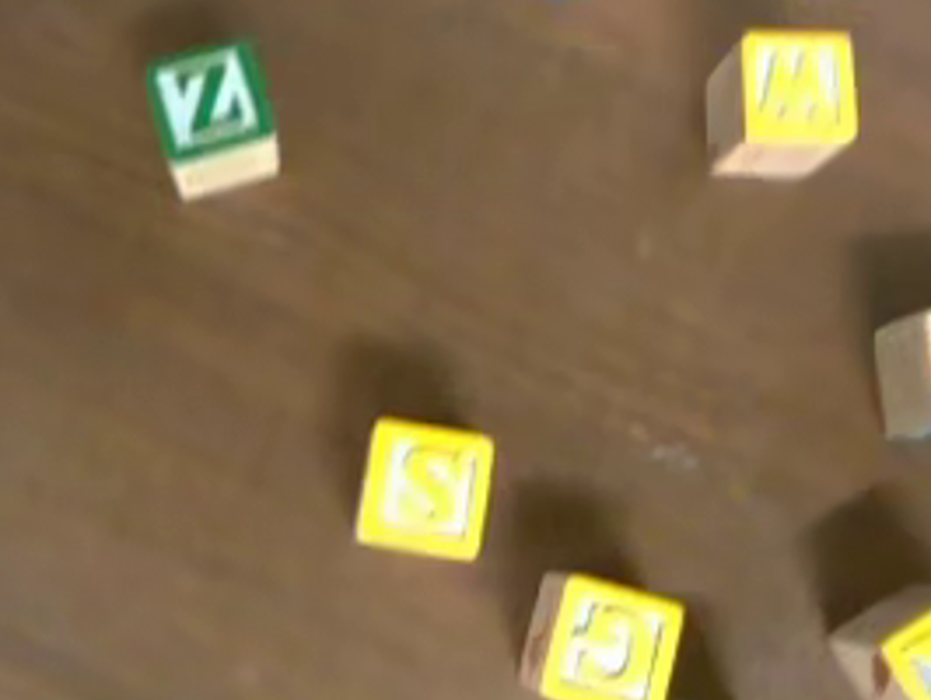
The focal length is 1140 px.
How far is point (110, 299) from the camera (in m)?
0.33
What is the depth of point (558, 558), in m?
0.31
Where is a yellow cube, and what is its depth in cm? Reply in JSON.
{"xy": [428, 481], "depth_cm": 28.8}
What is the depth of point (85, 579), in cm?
31.3
